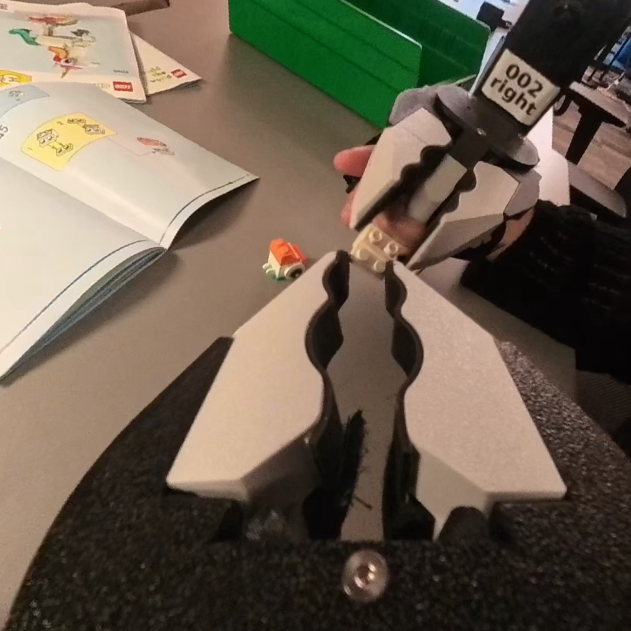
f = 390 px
The actual distance between the green bin at (349, 28) and the tabletop at (278, 119) is close to 122 mm.
Of the two, the open booklet at (45, 210) and the tabletop at (278, 119), the one nearest the camera is the open booklet.
The picture puts the green bin at (349, 28) at a depth of 408 mm.
Along the camera's viewing axis, the small white plate at (375, 249) is 163 mm out.
